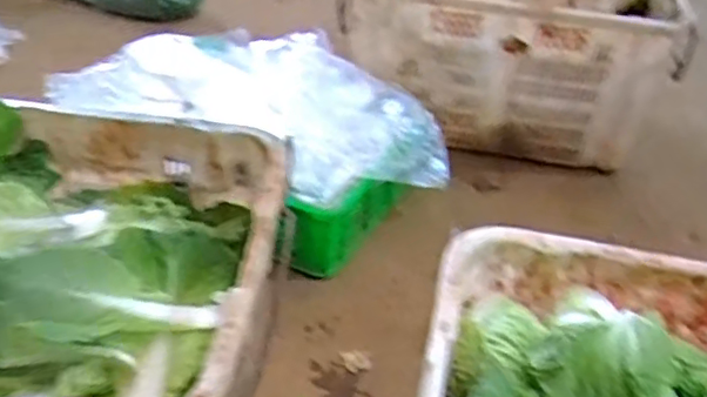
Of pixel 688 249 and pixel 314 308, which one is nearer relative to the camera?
pixel 314 308

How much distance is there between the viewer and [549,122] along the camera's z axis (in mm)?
1452

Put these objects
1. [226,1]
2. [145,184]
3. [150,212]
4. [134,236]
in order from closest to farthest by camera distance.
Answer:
[134,236] < [150,212] < [145,184] < [226,1]

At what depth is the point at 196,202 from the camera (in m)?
0.962

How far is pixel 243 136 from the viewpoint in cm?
87.1

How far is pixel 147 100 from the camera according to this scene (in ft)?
4.264

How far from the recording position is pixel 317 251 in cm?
115.7

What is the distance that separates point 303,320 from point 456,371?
0.503m

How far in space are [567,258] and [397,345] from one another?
398 millimetres

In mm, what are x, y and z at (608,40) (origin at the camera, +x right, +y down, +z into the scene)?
(469, -290, 1309)

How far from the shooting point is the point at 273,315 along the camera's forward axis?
2.596 feet

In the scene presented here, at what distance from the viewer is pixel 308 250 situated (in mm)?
1158

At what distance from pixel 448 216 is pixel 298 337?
0.422m

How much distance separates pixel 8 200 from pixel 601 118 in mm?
1061

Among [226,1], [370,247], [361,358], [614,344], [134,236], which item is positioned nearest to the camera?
[614,344]

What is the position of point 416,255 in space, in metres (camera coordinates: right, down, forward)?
(0.112, 0.101, 1.268)

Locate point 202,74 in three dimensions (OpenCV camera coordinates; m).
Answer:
(-0.296, -0.243, 1.397)

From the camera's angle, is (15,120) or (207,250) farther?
(15,120)

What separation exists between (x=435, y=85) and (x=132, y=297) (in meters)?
0.969

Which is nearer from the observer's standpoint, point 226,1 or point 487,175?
point 487,175

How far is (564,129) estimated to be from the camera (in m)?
1.451

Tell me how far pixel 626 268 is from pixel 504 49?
2.296 feet

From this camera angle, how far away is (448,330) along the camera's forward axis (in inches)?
25.75
